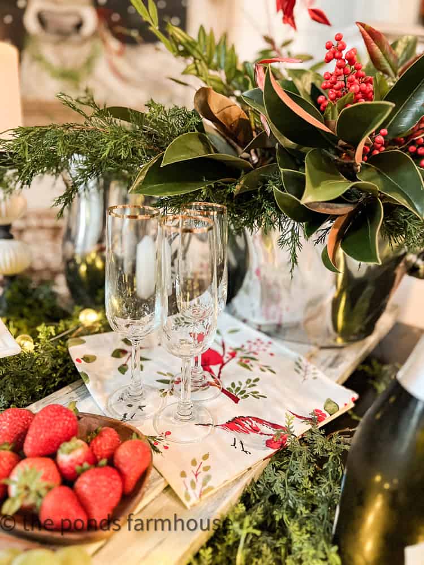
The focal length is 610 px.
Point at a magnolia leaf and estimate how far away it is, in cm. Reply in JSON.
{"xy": [180, 177], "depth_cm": 56.2}
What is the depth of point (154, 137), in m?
0.603
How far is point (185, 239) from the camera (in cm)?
51.2
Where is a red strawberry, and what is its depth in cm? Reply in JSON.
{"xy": [99, 492], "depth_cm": 43.5}
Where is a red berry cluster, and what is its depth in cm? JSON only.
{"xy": [344, 75], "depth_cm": 51.6}
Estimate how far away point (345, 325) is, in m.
0.756
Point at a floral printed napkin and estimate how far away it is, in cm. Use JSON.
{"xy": [236, 406], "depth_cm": 61.5}
